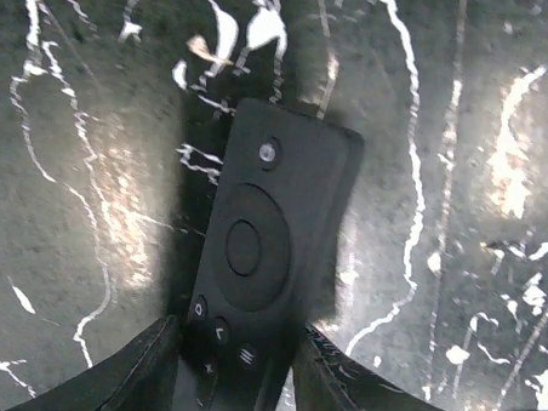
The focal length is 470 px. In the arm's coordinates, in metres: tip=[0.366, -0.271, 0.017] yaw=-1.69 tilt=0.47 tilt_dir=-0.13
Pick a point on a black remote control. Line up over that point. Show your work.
Black remote control: pixel (256, 239)
Going straight down, the gripper lands at: (233, 328)
Offset right in the image: about 0.005 m
Offset up in the image: about 0.036 m
Image right, in the arm's axes = (cos(yaw), sin(yaw)) = (cos(-1.69), sin(-1.69)) = (-0.119, -0.993)
Image up, in the arm's axes = (-sin(yaw), cos(yaw)) = (0.993, -0.119)
Move = offset right * image right + offset up * image up = 0.005 * (-0.119, -0.993) + 0.036 * (0.993, -0.119) = (0.035, -0.009) m
New position = tip + move = (0.366, -0.271) + (0.035, -0.009) = (0.401, -0.280) m
Distance to move = sqrt(0.035^2 + (-0.009)^2) = 0.036 m
Lined up to begin with (within 0.02 m)? 0.036 >= 0.02, so no
